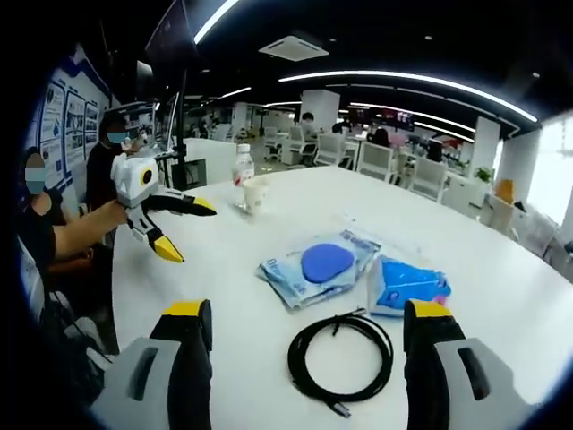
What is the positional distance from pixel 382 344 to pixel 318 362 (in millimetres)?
89

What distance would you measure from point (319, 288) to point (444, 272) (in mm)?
308

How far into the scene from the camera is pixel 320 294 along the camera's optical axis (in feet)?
0.913

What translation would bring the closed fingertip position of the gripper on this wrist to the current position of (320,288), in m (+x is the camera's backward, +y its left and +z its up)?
(-0.157, -0.019, -0.055)

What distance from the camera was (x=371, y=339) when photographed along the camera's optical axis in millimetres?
211

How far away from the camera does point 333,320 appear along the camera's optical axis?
228 millimetres

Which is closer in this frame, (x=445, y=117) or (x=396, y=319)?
(x=396, y=319)

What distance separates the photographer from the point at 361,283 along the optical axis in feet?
1.024

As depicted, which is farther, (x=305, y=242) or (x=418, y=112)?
(x=418, y=112)

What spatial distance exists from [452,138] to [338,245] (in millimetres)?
5445

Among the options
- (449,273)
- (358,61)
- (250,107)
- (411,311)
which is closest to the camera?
(411,311)

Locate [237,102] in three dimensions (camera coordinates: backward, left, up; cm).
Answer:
(-483.7, 199.5, 359.7)

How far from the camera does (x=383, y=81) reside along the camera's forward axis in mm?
3354

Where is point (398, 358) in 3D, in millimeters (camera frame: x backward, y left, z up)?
(-178, -131, -190)

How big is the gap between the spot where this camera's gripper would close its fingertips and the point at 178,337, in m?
0.096

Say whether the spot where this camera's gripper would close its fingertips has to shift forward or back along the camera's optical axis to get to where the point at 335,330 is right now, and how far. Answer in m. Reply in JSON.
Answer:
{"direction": "forward", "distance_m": 0.096}

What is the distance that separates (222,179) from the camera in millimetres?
2121

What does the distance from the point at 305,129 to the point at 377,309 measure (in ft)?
13.006

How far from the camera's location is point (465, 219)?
2.115 feet

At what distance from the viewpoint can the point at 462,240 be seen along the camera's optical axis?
1.542 feet

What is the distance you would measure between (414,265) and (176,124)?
106.0 centimetres

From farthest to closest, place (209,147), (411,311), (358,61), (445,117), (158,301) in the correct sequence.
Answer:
(445,117)
(358,61)
(209,147)
(158,301)
(411,311)

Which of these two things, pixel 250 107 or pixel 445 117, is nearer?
pixel 445 117

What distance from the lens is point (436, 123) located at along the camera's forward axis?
11.838 ft

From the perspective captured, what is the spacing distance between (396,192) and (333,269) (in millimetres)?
689

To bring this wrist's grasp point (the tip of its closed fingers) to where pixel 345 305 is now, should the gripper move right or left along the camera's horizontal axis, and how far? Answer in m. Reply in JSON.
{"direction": "right", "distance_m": 0.056}

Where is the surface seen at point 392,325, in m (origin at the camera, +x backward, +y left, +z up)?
(-0.230, -0.137, -0.163)
